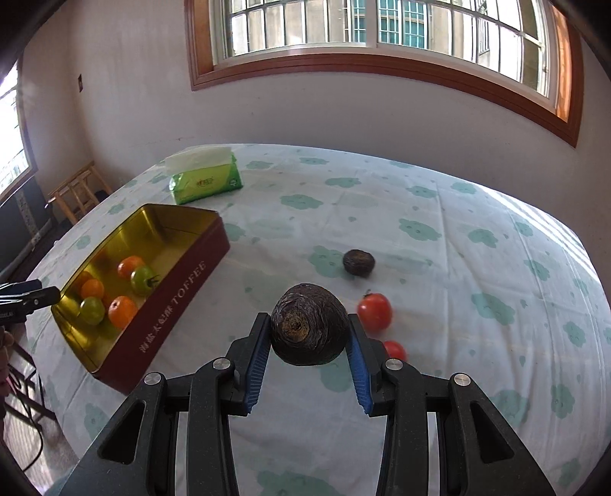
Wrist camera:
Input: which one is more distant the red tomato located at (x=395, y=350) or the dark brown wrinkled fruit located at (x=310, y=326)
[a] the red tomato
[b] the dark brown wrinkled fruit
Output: a
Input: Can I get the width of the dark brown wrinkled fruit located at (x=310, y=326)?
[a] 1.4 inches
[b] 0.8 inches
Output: a
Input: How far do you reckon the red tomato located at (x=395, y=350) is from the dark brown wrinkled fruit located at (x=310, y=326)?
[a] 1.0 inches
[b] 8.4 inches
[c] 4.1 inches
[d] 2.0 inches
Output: c
